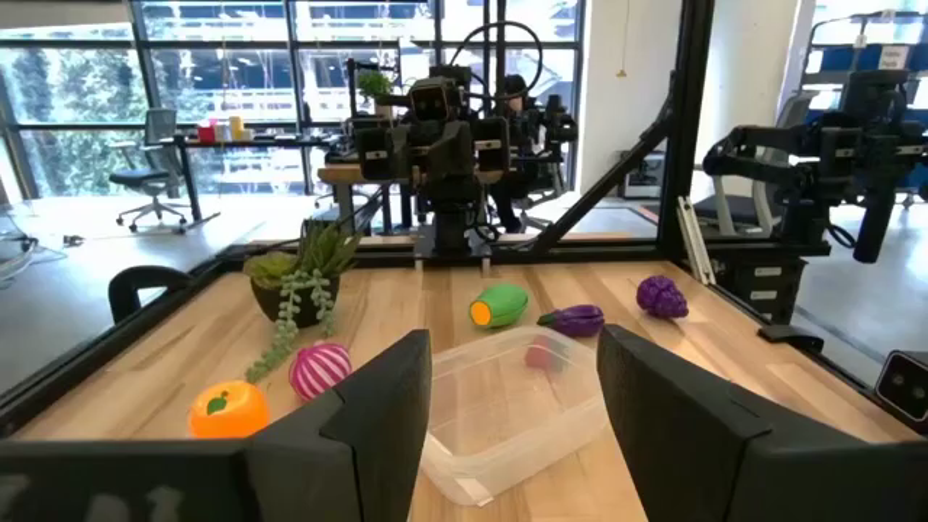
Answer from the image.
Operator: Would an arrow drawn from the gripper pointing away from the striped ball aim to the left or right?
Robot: right
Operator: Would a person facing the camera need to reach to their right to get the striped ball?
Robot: yes
